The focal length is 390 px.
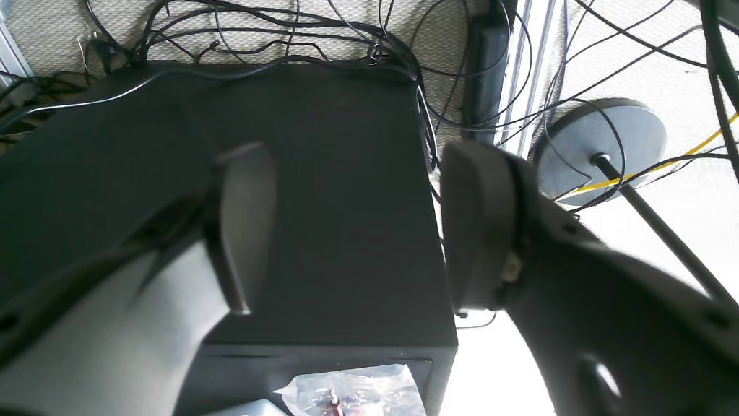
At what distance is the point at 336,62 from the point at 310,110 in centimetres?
14.5

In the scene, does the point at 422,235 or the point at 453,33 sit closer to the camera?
the point at 422,235

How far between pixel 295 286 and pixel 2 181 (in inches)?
12.37

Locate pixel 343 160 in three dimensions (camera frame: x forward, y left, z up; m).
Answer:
(0.388, 0.026, 0.047)

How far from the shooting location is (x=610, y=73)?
1.907 feet

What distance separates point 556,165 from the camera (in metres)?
0.67

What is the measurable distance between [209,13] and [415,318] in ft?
1.74

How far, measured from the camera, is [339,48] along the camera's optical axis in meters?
0.57

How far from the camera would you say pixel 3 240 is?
0.984 ft

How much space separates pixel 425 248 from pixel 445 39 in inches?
15.15

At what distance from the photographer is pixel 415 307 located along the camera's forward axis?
25.9 cm

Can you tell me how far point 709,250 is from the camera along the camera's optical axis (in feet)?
2.61

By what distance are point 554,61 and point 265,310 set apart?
0.54 m

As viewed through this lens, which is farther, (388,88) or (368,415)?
(388,88)

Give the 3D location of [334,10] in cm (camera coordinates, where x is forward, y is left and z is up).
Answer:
(54.1, 4.9, 27.8)

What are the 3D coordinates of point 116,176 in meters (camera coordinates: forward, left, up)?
(0.367, 0.239, 0.030)

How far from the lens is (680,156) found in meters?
0.66

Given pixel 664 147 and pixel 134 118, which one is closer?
pixel 134 118

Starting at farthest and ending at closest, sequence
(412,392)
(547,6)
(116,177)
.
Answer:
(547,6)
(116,177)
(412,392)

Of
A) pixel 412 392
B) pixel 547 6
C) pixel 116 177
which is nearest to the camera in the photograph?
pixel 412 392

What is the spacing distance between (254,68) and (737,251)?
38.72 inches

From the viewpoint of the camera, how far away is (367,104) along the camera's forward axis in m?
0.48

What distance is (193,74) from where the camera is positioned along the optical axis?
0.55 m
